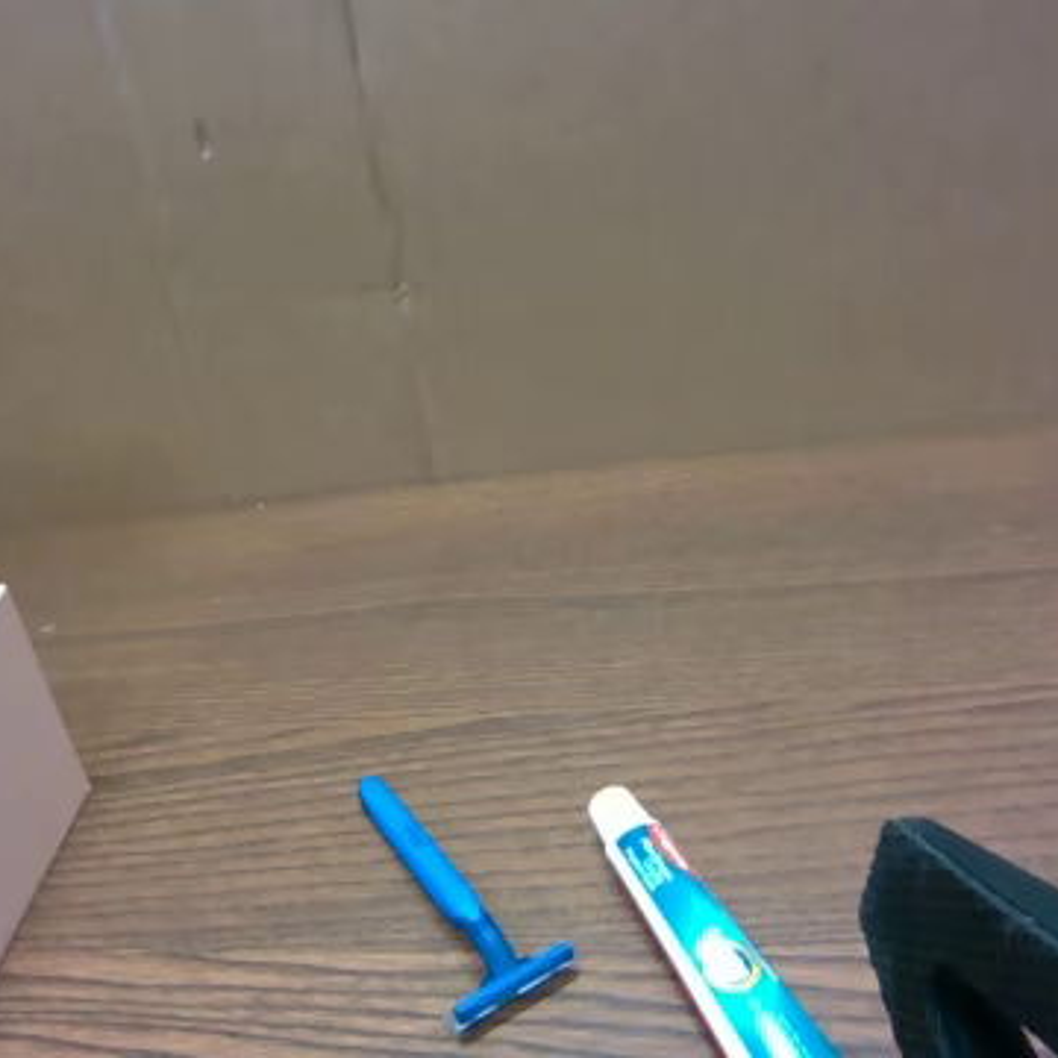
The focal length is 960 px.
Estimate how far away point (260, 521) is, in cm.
63.6
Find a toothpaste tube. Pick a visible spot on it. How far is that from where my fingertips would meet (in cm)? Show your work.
Where the fingertips would meet: at (398, 875), depth ≈ 9.5 cm
Toothpaste tube: at (750, 1012), depth ≈ 25.0 cm
Ahead = object depth − fingertip depth = 25.0 − 9.5 = 15.5 cm
Right of the fingertips ≈ 9.3 cm
Down from the fingertips ≈ 9.4 cm
Total distance = √(ahead² + right² + down²) = √(15.5² + 9.3² + 9.4²) = 20.4 cm
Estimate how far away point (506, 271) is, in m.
0.575
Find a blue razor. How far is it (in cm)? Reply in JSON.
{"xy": [515, 974], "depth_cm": 28.3}
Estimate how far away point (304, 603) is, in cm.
52.7
